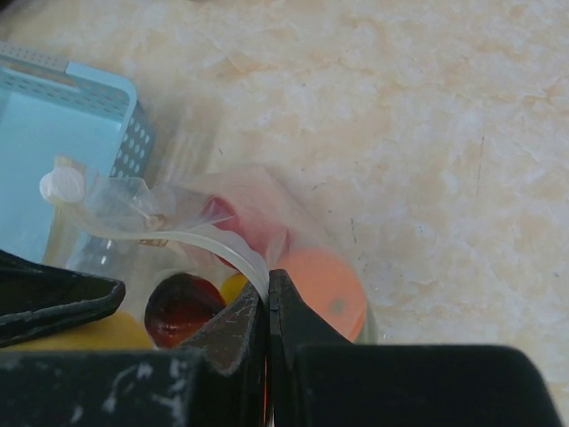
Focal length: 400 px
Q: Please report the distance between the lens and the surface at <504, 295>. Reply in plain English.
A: The range from the camera to the surface at <504, 295> is 0.379 m.
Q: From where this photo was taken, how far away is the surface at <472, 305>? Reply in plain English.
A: The depth of the surface at <472, 305> is 0.376 m.
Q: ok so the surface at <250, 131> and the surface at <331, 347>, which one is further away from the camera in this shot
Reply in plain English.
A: As for the surface at <250, 131> and the surface at <331, 347>, the farther away is the surface at <250, 131>.
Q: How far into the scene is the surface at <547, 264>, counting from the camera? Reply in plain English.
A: The picture puts the surface at <547, 264> at a depth of 0.385 m.
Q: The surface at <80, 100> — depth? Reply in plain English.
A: The surface at <80, 100> lies at roughly 0.372 m from the camera.
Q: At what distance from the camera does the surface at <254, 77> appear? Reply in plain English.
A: Relative to the camera, the surface at <254, 77> sits at a depth of 0.411 m.
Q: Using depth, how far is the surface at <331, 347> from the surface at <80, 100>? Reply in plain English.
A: Taking depth into account, the surface at <331, 347> and the surface at <80, 100> are 0.409 m apart.
